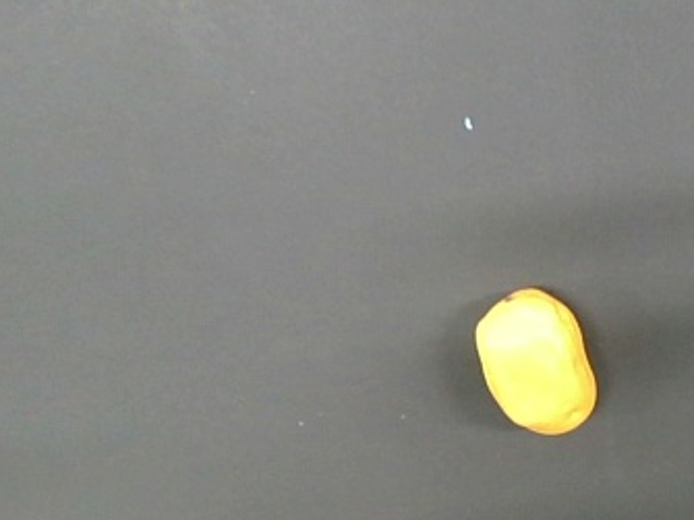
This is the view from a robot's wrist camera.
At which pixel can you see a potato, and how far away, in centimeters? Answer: (535, 361), 45.8 cm
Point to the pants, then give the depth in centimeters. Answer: Not found.
